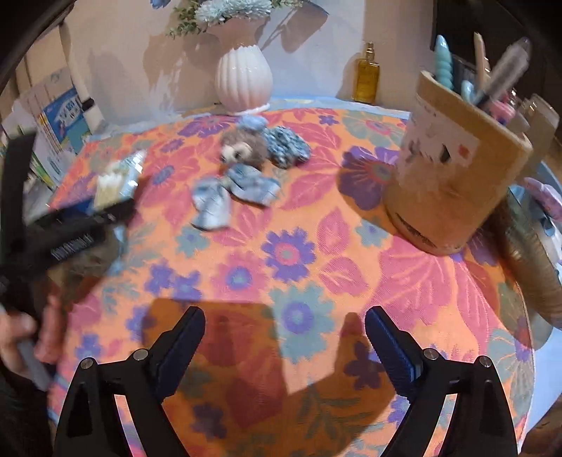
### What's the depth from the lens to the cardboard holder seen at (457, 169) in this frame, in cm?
about 9.0 cm

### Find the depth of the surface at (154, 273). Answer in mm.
about 152 mm

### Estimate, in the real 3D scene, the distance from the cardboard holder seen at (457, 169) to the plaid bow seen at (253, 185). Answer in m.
about 0.157 m

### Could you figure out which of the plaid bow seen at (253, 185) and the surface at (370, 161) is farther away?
the surface at (370, 161)

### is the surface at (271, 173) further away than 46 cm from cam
no

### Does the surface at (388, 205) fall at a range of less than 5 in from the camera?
no

